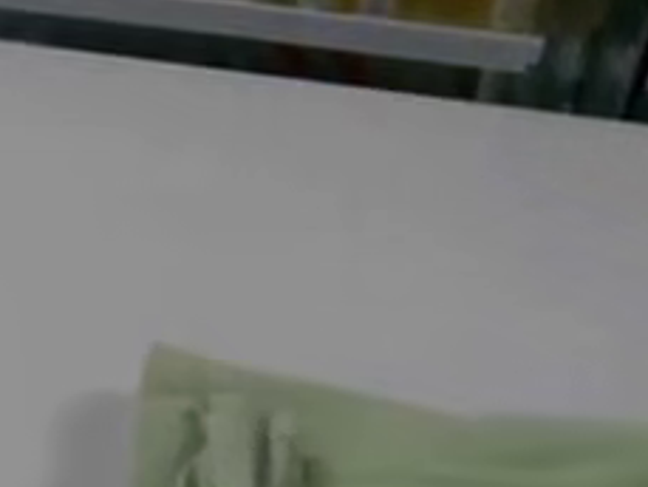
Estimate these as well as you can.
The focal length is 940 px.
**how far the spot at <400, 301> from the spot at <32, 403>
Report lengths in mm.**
162 mm

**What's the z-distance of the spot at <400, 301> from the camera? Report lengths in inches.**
15.4 in

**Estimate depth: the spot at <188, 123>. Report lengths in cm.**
52.1 cm

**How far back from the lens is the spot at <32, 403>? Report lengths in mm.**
286 mm

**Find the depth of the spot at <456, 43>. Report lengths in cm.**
113.4 cm

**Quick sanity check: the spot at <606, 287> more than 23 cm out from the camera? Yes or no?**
Yes

